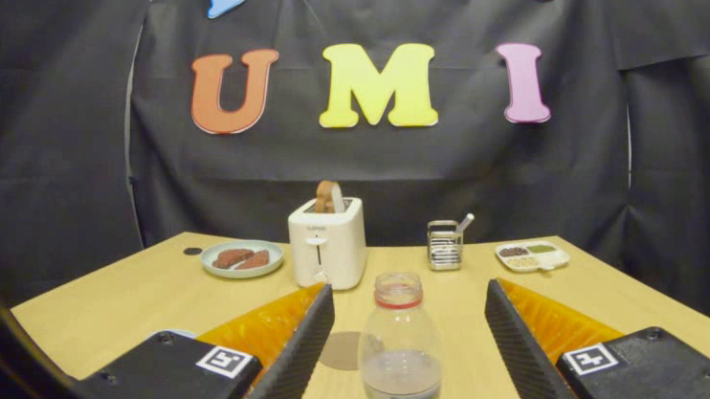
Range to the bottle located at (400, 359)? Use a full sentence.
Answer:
From the lens, the bottle located at (400, 359) is about 17.5 cm away.
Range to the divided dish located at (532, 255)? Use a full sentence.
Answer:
From the lens, the divided dish located at (532, 255) is about 60.6 cm away.
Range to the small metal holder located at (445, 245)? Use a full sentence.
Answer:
From the lens, the small metal holder located at (445, 245) is about 63.4 cm away.
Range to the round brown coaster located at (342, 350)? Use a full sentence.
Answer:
From the lens, the round brown coaster located at (342, 350) is about 39.2 cm away.
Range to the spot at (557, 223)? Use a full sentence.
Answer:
From the lens, the spot at (557, 223) is about 85.9 cm away.
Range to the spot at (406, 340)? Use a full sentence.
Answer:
From the lens, the spot at (406, 340) is about 17.7 cm away.
